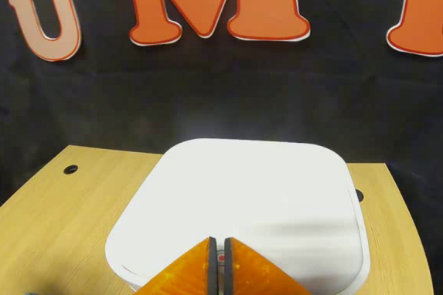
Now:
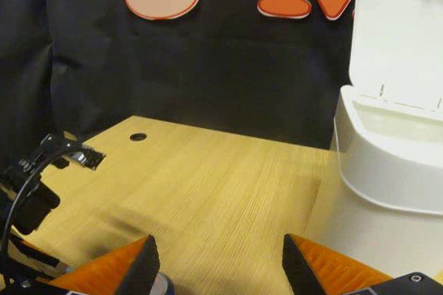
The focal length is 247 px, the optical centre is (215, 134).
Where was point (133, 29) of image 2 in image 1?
[42, 69]
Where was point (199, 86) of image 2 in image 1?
[109, 116]
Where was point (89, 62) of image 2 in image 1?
[16, 107]
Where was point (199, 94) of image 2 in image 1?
[111, 123]
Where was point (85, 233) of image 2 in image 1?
[35, 268]
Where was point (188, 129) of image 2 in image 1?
[112, 155]
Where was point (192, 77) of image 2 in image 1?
[100, 109]
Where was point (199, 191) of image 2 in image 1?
[112, 224]
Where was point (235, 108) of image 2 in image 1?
[144, 132]
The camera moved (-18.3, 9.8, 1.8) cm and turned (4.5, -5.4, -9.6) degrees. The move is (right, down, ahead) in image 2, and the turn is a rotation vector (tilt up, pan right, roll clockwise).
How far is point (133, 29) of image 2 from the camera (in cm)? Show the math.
Same point in image 1: (42, 69)
Lens distortion: too large to triangulate
Estimated depth: about 63.3 cm
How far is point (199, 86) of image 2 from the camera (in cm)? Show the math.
Same point in image 1: (109, 116)
Lens distortion: too large to triangulate
Estimated depth: about 65.9 cm
